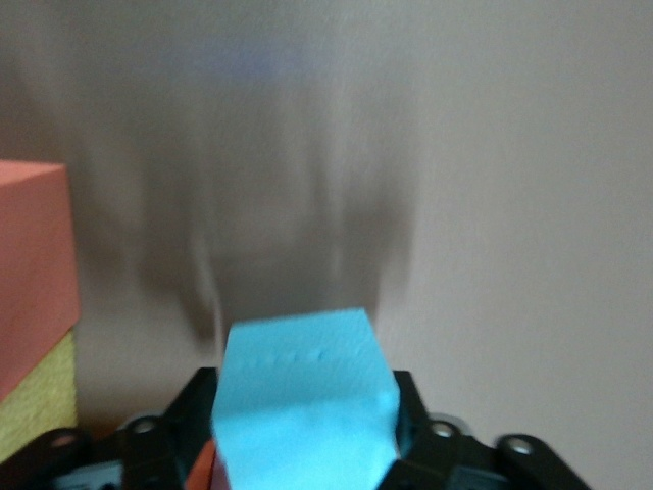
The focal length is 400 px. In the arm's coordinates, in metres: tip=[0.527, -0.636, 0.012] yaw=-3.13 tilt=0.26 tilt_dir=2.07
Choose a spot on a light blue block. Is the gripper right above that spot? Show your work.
Light blue block: pixel (307, 403)
Going straight down, the gripper lands at: (304, 398)
Offset right in the picture ≈ -0.001 m
Offset up in the picture ≈ 0.027 m
Picture right, in the arm's axes = (cos(yaw), sin(yaw)) = (cos(-3.13), sin(-3.13)) = (-1.000, -0.012)
Picture up, in the arm's axes = (-sin(yaw), cos(yaw)) = (0.012, -1.000)
Move = offset right × picture right + offset up × picture up = -0.001 × (-1.000, -0.012) + 0.027 × (0.012, -1.000) = (0.001, -0.027) m
Target = tip + move = (0.527, -0.636) + (0.001, -0.027) = (0.528, -0.663) m
Length of the move = √(0.001² + (-0.027)²) = 0.027 m
Lined up (within 0.02 m)? 0.027 ≥ 0.02, so no
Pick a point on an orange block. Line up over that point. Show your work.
Orange block: pixel (39, 295)
Going straight down, the gripper lands at: (304, 398)
Offset right in the picture ≈ -0.086 m
Offset up in the picture ≈ 0.057 m
Picture right, in the arm's axes = (cos(yaw), sin(yaw)) = (cos(-3.13), sin(-3.13)) = (-1.000, -0.012)
Picture up, in the arm's axes = (-sin(yaw), cos(yaw)) = (0.012, -1.000)
Move = offset right × picture right + offset up × picture up = -0.086 × (-1.000, -0.012) + 0.057 × (0.012, -1.000) = (0.087, -0.056) m
Target = tip + move = (0.527, -0.636) + (0.087, -0.056) = (0.614, -0.692) m
Length of the move = √(0.087² + (-0.056)²) = 0.103 m
Lined up before the move (within 0.02 m)? 0.103 ≥ 0.02, so no
